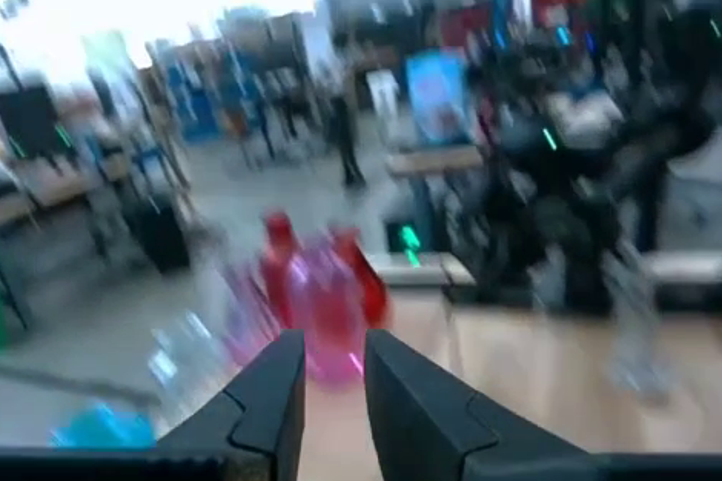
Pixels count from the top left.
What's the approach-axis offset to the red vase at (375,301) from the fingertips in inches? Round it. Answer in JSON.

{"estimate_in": 14}

